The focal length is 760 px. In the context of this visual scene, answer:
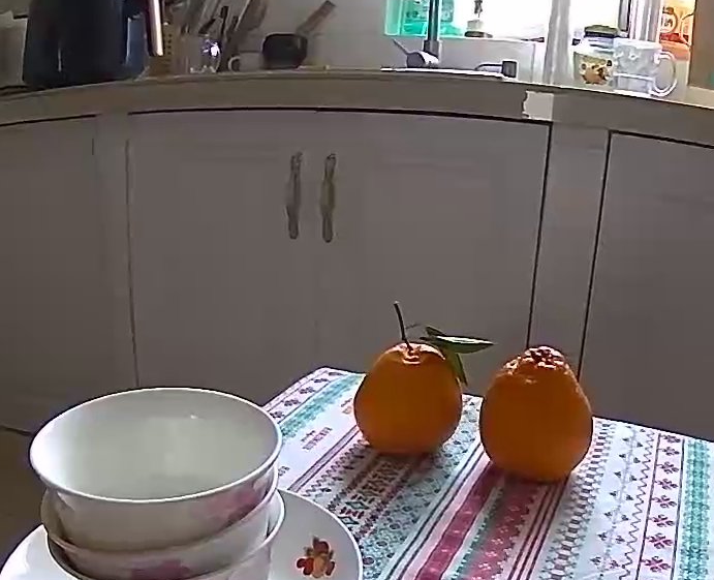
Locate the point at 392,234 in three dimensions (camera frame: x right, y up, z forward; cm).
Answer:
(5.4, 9.0, 123.7)

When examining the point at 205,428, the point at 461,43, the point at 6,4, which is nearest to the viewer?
the point at 205,428

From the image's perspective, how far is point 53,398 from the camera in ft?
5.169

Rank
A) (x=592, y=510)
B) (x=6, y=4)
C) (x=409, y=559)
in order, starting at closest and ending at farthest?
(x=409, y=559) → (x=592, y=510) → (x=6, y=4)

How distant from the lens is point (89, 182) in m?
1.411

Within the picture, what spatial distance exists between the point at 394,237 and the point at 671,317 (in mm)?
452

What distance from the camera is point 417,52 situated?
1.498 m

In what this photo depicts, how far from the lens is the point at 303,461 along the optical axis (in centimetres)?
54.8

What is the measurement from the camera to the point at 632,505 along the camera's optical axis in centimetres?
49.5

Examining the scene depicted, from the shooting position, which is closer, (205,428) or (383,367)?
(205,428)

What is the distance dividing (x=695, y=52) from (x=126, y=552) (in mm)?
1447

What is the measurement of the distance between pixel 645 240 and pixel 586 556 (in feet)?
2.513

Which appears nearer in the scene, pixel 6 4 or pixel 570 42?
pixel 570 42

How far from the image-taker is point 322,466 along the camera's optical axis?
543 mm

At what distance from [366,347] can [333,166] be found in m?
0.307

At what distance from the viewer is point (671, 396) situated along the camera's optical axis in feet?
3.713

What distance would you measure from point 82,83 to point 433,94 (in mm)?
709

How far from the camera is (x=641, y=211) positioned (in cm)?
109.2

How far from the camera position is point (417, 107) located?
1.153 m

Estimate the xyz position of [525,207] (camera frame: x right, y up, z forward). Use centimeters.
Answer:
(25.0, 13.0, 115.3)

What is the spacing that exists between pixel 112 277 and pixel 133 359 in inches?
6.49

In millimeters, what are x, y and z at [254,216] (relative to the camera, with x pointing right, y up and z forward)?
(-175, 128, 1311)

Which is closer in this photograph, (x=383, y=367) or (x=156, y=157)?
(x=383, y=367)
